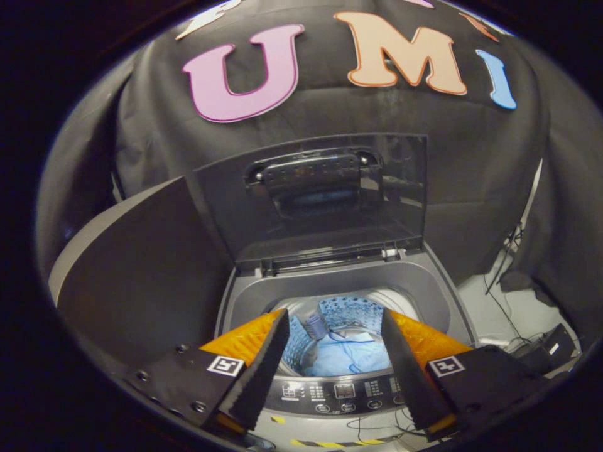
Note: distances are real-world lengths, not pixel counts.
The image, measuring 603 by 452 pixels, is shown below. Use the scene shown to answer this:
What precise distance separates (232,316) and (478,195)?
27.65 inches

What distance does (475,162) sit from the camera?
0.383 meters

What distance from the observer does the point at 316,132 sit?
1.329 feet

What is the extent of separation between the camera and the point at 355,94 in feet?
1.121

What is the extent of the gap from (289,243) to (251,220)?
7.5 centimetres

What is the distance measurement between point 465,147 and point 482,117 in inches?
5.19

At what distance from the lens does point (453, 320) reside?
0.193 metres

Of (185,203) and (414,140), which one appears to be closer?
(414,140)

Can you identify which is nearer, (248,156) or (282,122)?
(248,156)

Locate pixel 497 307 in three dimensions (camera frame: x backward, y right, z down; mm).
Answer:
(-583, 943, 471)

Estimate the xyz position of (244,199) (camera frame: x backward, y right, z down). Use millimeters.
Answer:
(-301, -88, -45)

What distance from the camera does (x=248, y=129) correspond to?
1.339 ft

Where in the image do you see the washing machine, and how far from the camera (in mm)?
[437,295], 249 mm

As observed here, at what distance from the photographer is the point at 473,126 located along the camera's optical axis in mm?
328

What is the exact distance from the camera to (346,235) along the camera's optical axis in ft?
1.066

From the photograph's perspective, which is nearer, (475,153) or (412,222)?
(412,222)

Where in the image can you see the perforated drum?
(352, 311)

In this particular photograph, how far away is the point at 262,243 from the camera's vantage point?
341 millimetres

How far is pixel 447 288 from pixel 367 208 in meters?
0.193
